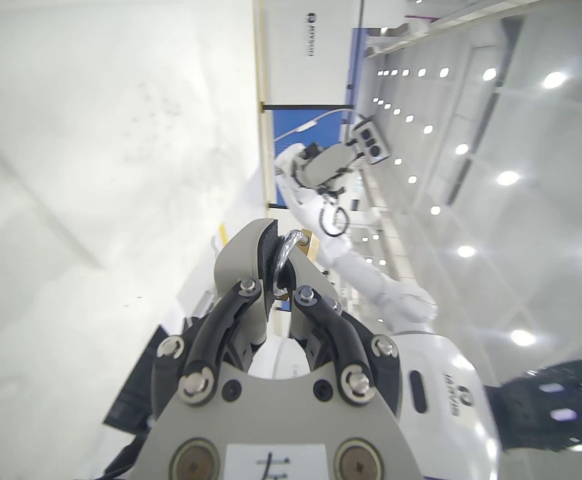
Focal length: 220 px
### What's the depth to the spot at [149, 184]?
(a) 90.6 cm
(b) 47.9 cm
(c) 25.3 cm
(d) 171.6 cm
(c)

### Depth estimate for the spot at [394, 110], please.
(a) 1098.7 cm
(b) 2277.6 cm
(a)

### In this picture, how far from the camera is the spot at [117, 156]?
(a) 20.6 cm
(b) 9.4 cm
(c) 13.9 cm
(a)

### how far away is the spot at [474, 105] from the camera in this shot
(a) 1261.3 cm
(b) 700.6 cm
(b)

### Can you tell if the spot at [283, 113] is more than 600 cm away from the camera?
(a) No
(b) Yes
(a)

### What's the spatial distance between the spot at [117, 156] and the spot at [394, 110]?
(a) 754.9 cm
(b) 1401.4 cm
(b)

